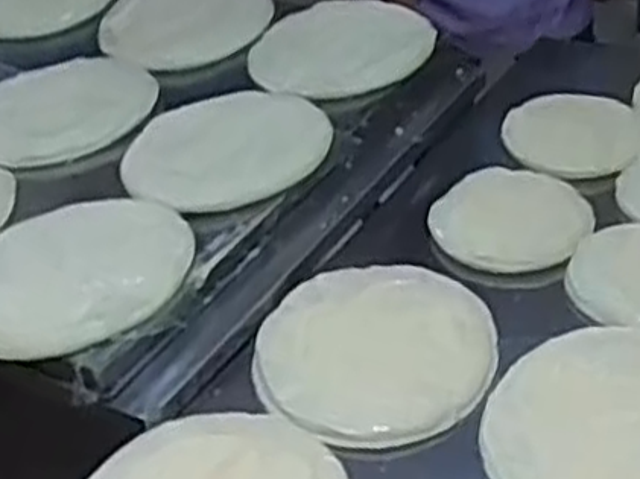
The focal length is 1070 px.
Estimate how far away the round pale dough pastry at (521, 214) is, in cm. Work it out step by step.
Edges: (428, 211), (593, 230)
Actual size: about 15.9 cm
Size in the image = sqrt((593 - 428)^2 + (230 - 211)^2) = 166 px
Distance from the camera = focal length * actual size / size in the image = 1070 * 15.9 / 166 = 102.5 cm
